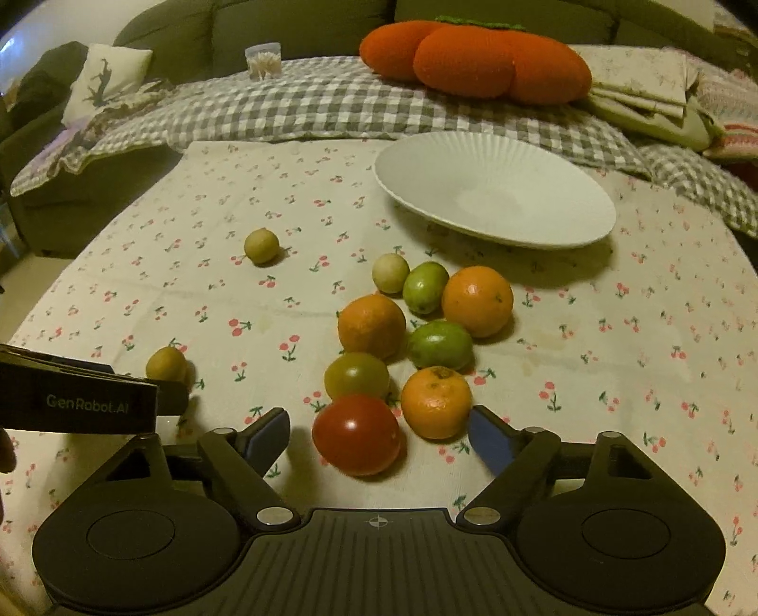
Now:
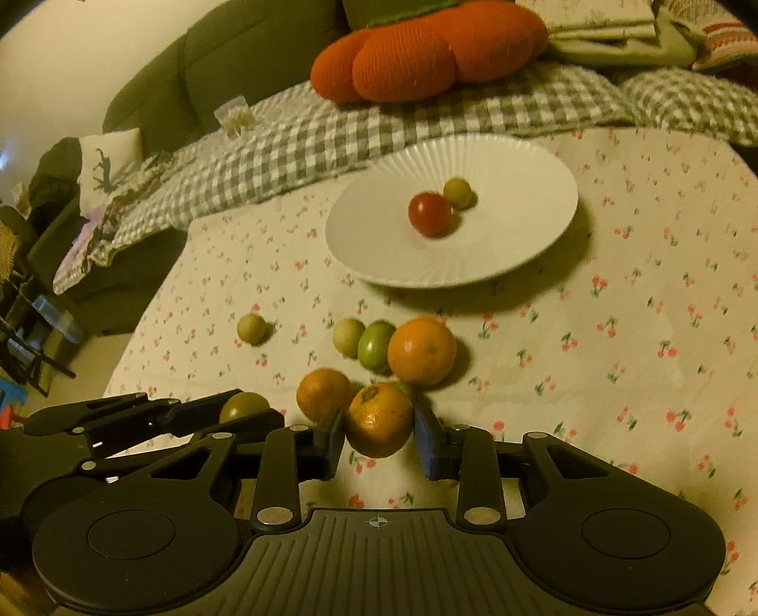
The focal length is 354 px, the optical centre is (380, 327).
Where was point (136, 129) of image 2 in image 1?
[148, 51]
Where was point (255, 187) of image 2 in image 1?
[274, 126]
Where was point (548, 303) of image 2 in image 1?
[583, 292]
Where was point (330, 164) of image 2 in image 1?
[362, 126]
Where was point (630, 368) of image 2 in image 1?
[652, 359]
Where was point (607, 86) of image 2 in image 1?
[629, 144]
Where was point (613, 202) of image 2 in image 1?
[629, 233]
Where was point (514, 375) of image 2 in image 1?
[559, 343]
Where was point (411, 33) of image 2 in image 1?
[483, 38]
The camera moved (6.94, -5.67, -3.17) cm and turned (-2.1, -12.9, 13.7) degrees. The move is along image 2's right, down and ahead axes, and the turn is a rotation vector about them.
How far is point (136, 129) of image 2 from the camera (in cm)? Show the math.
Match in image 1: (148, 51)
Lens distortion: too large to triangulate
Estimated depth ≈ 88.3 cm
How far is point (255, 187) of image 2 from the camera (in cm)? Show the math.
Match in image 1: (274, 126)
Lens distortion: too large to triangulate
Estimated depth ≈ 46.5 cm
